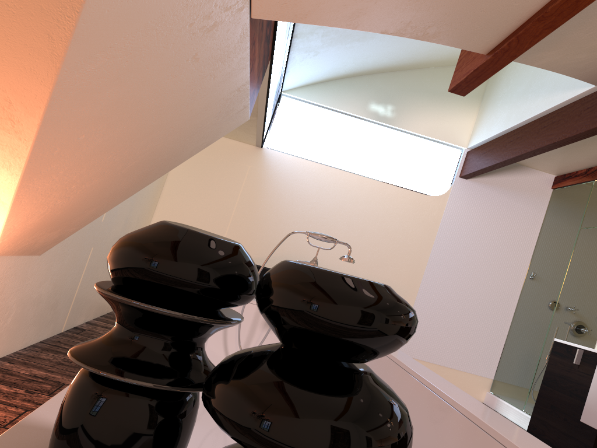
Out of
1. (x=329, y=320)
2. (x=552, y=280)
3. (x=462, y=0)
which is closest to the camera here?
(x=329, y=320)

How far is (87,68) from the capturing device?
1.29 meters

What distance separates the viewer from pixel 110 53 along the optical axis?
1.30 m

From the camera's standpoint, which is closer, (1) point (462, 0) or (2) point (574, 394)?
(1) point (462, 0)

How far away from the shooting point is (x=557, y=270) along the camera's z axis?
4.96 meters

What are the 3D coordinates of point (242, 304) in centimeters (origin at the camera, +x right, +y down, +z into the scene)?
(-4, 5, 41)

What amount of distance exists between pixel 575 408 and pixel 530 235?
3.75 metres

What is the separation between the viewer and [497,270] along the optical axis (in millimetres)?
5447

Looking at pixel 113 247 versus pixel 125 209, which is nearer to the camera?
pixel 113 247

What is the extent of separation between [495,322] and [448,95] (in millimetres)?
2456

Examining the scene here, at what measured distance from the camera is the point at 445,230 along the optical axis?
17.7 feet

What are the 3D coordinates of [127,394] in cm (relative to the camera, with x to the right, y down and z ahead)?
(-13, 11, 38)

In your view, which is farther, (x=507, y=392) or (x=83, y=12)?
(x=507, y=392)

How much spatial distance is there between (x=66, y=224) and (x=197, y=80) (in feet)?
3.61

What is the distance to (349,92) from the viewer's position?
539 centimetres

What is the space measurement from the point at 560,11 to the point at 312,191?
344 cm

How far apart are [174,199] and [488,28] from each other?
3632 mm

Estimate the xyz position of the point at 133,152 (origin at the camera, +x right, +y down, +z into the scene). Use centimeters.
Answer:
(-67, -38, 211)

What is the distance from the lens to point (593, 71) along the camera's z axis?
122 inches

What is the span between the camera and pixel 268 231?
206 inches

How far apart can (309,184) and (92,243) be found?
2415 mm

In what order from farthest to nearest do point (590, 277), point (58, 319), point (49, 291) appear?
point (590, 277) → point (58, 319) → point (49, 291)

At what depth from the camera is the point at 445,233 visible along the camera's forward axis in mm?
5402
